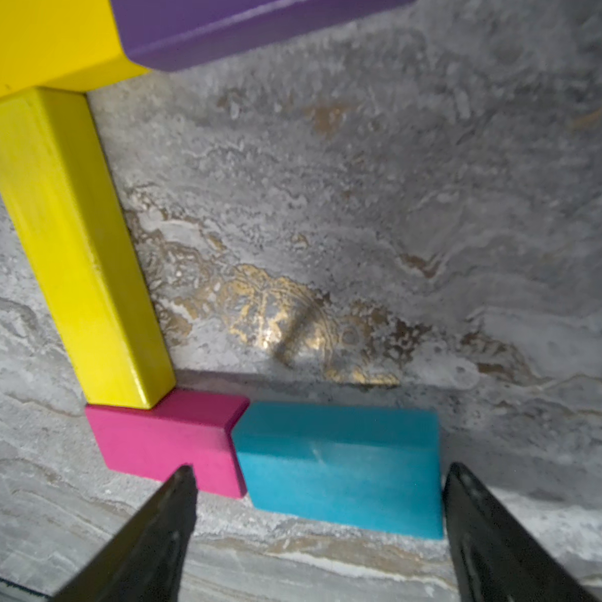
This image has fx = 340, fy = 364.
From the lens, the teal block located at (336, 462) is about 95 millimeters away.
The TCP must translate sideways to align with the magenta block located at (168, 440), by 53 millimeters to the left.
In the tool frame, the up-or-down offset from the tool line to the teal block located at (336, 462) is 6 millimeters up.
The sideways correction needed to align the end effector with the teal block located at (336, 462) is 3 millimeters to the right.
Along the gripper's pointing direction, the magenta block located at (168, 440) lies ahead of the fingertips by 19 millimeters.
